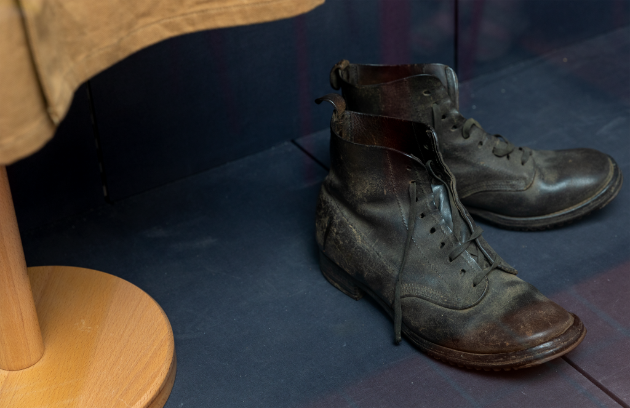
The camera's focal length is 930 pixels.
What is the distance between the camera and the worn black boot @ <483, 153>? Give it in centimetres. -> 100.7 cm
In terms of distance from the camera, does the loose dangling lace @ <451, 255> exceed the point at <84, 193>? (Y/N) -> N
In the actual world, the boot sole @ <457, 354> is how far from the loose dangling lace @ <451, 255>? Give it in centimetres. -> 9.1 cm
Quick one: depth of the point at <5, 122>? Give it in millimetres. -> 601 mm
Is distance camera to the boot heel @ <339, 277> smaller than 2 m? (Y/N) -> Y
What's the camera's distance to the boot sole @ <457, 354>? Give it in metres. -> 0.846 m
